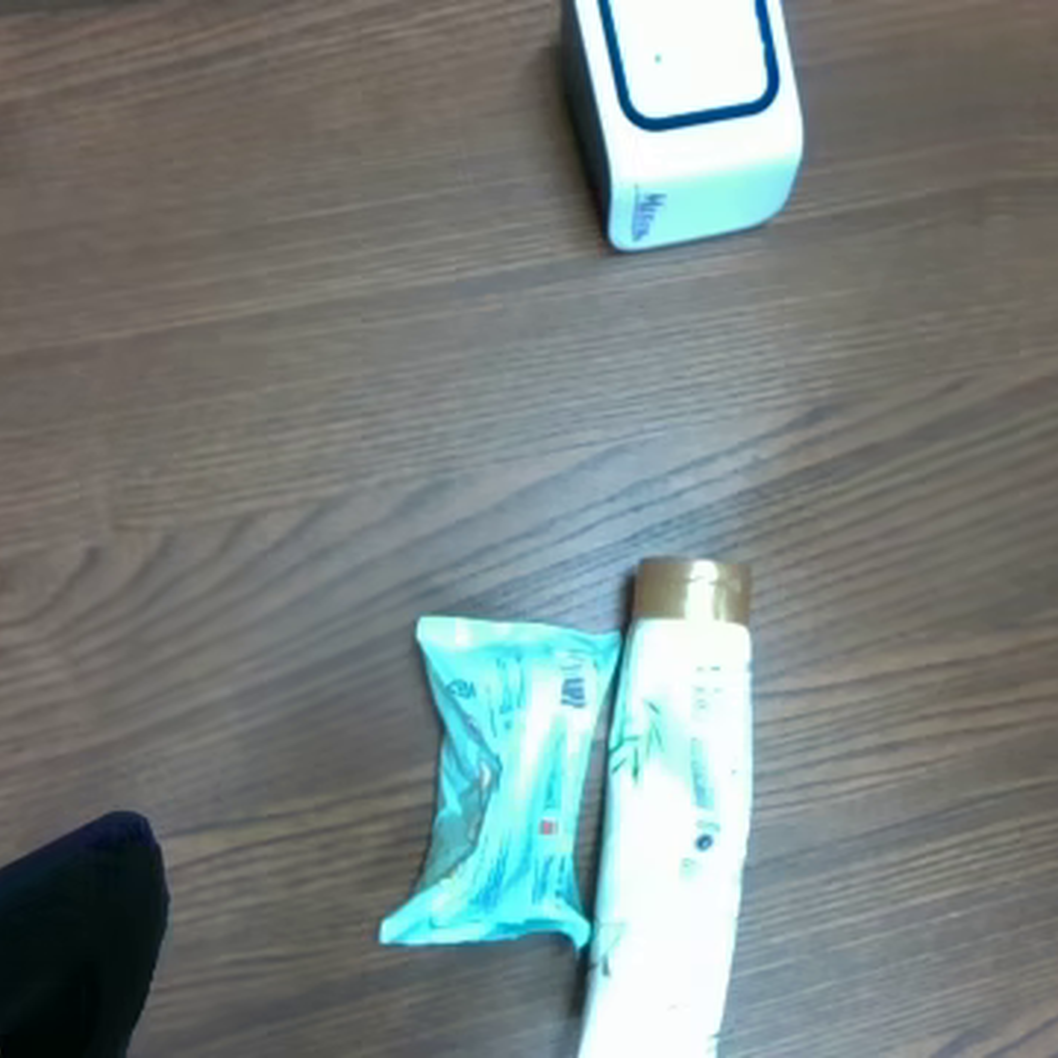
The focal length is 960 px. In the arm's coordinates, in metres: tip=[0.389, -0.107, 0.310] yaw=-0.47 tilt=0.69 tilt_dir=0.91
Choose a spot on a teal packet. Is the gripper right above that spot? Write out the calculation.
Teal packet: pixel (515, 674)
Going straight down, the gripper lands at: (523, 778)
Gap right in the picture ≈ -0.005 m
Gap up in the picture ≈ 0.040 m
Picture right, in the arm's axes = (cos(yaw), sin(yaw)) = (cos(-0.47), sin(-0.47)) = (0.892, -0.453)
Picture up, in the arm's axes = (-sin(yaw), cos(yaw)) = (0.453, 0.892)
Move = gap right × picture right + gap up × picture up = -0.005 × (0.892, -0.453) + 0.040 × (0.453, 0.892) = (0.014, 0.038) m
New position = tip + move = (0.389, -0.107) + (0.014, 0.038) = (0.403, -0.069) m
Distance to move = √(0.014² + 0.038²) = 0.040 m
Lined up (within 0.02 m)? 0.040 ≥ 0.02, so no
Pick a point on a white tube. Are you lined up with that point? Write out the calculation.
White tube: pixel (680, 721)
Going straight down, the gripper lands at: (523, 778)
Gap right in the picture ≈ 0.058 m
Gap up in the picture ≈ 0.022 m
Picture right, in the arm's axes = (cos(yaw), sin(yaw)) = (cos(-0.47), sin(-0.47)) = (0.892, -0.453)
Picture up, in the arm's axes = (-sin(yaw), cos(yaw)) = (0.453, 0.892)
Move = gap right × picture right + gap up × picture up = 0.058 × (0.892, -0.453) + 0.022 × (0.453, 0.892) = (0.062, -0.007) m
New position = tip + move = (0.389, -0.107) + (0.062, -0.007) = (0.451, -0.114) m
Distance to move = √(0.062² + (-0.007)²) = 0.062 m
Lined up (within 0.02 m)? 0.062 ≥ 0.02, so no
